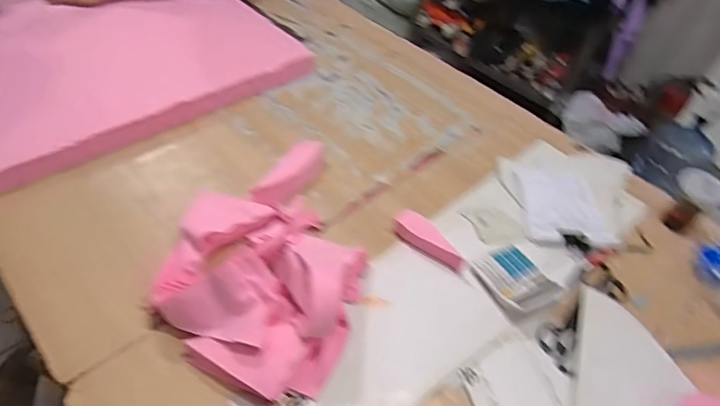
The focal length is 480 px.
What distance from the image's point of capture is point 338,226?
0.991 metres

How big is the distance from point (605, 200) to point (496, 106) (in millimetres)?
409

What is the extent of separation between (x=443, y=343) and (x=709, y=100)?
2.216 meters

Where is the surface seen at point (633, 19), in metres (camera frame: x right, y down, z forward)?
(1.233, -0.829, 2.163)

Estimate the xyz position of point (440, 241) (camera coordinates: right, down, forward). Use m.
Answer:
(0.158, 0.075, 0.939)

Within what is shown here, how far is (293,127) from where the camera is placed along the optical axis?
1.216 meters

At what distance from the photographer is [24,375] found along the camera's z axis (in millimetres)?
1505

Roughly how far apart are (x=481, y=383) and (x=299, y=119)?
0.766m

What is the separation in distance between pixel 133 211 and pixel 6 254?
22.9cm

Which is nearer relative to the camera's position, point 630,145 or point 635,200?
point 635,200

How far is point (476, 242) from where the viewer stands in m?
0.972

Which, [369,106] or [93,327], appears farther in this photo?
[369,106]

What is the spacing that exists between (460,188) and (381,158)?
0.198m

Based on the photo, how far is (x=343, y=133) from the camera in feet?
3.947

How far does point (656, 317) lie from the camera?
927 mm

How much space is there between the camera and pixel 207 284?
2.471 feet

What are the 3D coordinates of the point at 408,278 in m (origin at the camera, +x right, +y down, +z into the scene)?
(0.093, 0.144, 0.915)

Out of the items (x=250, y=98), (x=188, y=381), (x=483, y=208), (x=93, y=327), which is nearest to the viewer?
(x=188, y=381)

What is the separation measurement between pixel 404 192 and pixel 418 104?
1.184 feet

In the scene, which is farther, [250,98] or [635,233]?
[250,98]

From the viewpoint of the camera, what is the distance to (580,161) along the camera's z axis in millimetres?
1203

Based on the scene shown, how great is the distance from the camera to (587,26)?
2.187 metres

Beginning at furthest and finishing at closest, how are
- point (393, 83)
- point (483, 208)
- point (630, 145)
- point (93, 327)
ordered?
point (630, 145) → point (393, 83) → point (483, 208) → point (93, 327)
